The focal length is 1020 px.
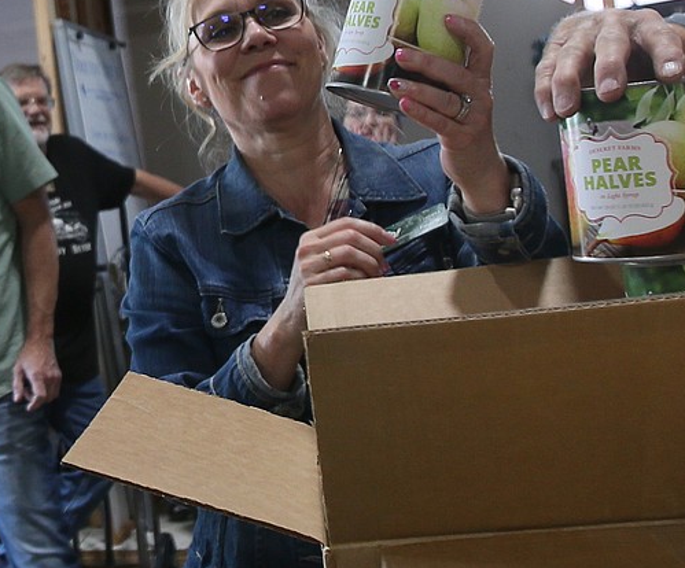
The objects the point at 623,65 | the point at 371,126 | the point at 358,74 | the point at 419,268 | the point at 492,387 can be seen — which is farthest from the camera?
the point at 371,126

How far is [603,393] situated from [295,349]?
0.44 meters

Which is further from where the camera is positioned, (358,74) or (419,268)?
(419,268)

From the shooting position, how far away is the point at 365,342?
628 millimetres

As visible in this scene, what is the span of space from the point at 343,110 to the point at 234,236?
481 mm

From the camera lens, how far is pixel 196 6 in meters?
1.35

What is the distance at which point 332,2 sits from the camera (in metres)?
1.62

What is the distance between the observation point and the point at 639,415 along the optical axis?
0.65 meters

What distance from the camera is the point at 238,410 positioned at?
794 millimetres

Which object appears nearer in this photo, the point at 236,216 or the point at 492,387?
the point at 492,387

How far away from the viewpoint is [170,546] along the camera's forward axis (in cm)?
346

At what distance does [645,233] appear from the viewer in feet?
2.39

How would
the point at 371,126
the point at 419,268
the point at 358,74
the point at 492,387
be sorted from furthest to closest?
the point at 371,126
the point at 419,268
the point at 358,74
the point at 492,387

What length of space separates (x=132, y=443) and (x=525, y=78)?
348cm

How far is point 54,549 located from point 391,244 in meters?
1.52

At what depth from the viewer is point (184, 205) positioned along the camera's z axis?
1.27 m

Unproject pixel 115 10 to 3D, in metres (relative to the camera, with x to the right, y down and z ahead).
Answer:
(-0.97, -1.19, 4.43)

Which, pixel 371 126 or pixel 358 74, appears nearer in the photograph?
pixel 358 74

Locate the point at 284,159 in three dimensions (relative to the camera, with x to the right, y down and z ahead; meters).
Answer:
(-0.07, -0.16, 1.30)

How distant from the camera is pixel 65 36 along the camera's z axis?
367 cm

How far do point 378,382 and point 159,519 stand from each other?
3143 millimetres

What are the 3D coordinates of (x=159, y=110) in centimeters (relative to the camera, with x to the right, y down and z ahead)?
(-77, -75, 441)

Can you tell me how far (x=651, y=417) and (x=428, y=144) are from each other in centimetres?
71
